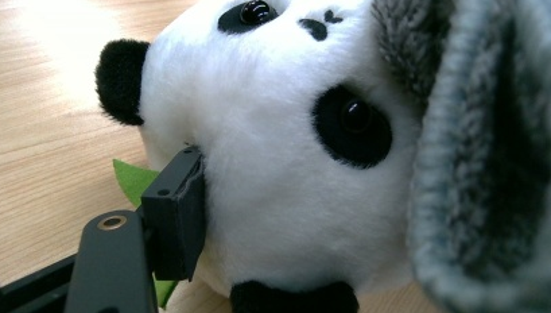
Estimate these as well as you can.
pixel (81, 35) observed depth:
8.4 inches
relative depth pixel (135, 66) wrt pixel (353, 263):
1.4 inches
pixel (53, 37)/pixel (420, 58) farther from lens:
pixel (53, 37)
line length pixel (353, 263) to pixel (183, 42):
3.2 inches
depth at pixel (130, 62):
4.2 inches
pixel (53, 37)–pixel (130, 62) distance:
5.9 inches
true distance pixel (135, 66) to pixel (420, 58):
3.7 inches
